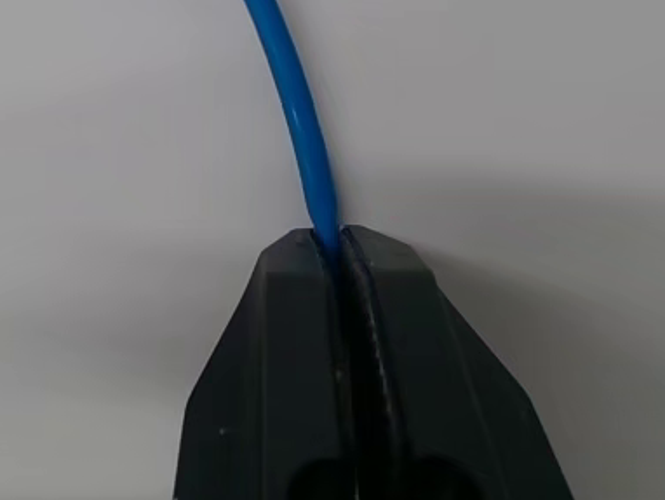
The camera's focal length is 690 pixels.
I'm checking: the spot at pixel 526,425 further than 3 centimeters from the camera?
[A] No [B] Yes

[B] Yes

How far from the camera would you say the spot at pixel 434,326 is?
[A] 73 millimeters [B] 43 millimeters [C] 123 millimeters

[A] 73 millimeters

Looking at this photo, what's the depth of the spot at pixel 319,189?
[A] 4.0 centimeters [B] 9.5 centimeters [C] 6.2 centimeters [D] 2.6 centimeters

[B] 9.5 centimeters

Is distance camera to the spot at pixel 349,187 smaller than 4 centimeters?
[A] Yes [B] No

[B] No

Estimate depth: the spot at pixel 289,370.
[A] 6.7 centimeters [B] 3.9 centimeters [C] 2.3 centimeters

[A] 6.7 centimeters

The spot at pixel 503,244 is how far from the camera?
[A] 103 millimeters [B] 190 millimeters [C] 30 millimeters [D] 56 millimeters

[A] 103 millimeters

